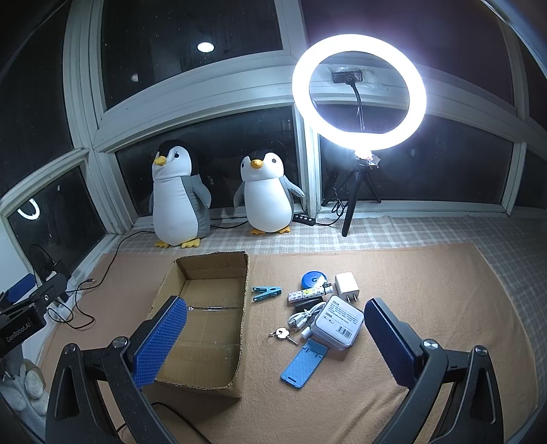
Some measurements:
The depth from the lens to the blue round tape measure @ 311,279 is 39cm.
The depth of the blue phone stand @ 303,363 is 27cm.
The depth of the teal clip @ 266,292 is 38cm.
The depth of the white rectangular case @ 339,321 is 29cm.
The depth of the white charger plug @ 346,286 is 36cm.
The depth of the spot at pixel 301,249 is 49cm.
